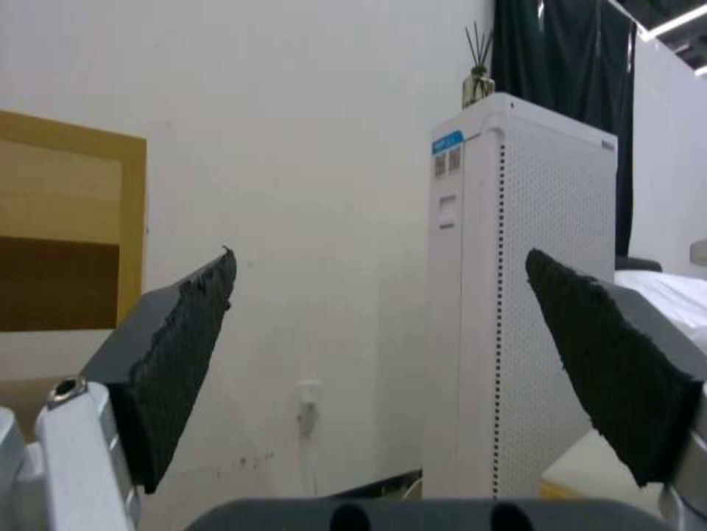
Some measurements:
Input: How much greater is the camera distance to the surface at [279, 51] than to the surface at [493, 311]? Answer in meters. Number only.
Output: 0.34
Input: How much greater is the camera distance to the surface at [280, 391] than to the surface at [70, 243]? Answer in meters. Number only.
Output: 0.84
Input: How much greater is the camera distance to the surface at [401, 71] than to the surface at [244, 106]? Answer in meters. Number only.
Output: 0.31
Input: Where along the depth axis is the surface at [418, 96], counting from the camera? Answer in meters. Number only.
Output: 1.53
